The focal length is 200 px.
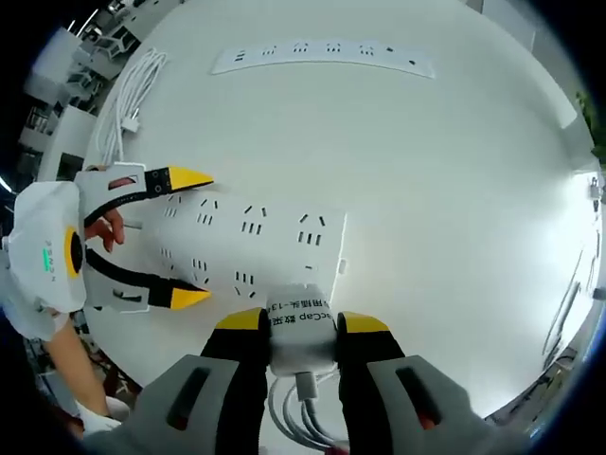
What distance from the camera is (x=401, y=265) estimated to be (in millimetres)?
161

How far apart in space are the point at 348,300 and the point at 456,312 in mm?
125

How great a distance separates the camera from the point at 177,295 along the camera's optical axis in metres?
0.140

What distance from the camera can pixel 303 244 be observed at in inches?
5.50

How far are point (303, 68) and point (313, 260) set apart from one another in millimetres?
209

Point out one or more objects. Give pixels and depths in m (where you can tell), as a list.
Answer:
- white cable (305, 414)
- white block-shaped charger (300, 334): 0.082 m

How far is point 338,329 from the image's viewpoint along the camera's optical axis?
0.089 m

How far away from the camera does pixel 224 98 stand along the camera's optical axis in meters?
0.189

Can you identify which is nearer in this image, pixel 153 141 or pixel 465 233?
pixel 465 233

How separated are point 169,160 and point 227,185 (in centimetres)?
9.8

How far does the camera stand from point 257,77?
0.185 metres

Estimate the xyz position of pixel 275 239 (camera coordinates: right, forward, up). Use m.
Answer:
(-0.020, 0.143, -0.009)

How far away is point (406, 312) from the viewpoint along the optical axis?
15.9 cm

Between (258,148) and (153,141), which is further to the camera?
(153,141)

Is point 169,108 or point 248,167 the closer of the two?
point 248,167

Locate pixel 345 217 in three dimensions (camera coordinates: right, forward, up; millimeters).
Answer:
(30, 143, 6)

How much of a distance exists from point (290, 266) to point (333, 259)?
1.21 inches

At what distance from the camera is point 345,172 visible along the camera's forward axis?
0.558 ft
